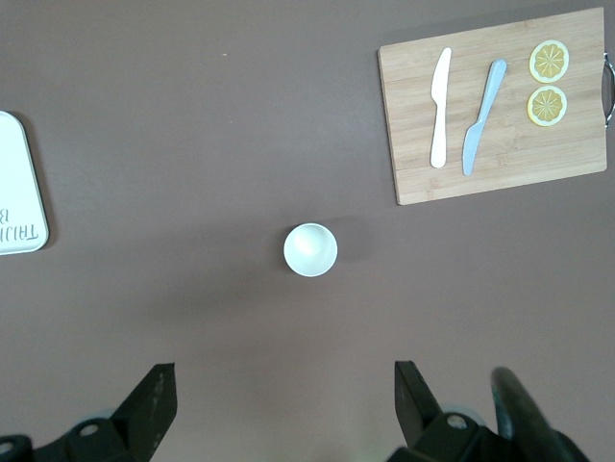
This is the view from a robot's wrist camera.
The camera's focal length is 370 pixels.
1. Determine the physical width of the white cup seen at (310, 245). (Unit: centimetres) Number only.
8.0
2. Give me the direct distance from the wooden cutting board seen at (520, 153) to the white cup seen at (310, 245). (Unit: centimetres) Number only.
36.0
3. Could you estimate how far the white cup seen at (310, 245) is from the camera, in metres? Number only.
0.588
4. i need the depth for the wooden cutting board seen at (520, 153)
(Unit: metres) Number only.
0.580
